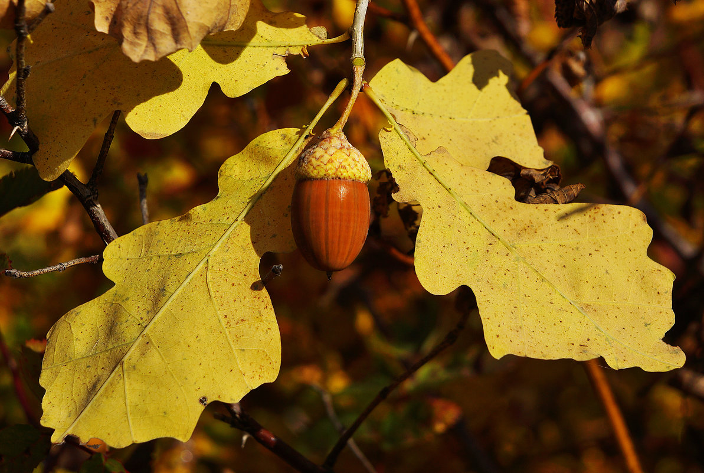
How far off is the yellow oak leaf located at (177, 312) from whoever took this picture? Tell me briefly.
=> 16.2 cm from the camera.
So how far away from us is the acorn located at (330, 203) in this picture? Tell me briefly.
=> Somewhere near 16.4 cm.
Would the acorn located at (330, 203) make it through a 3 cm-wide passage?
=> yes
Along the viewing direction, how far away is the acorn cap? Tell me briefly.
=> Somewhere near 16.4 cm.
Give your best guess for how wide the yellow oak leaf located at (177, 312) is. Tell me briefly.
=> Just about 4.5 cm.
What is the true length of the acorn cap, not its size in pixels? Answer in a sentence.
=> It comes to about 1.5 cm.
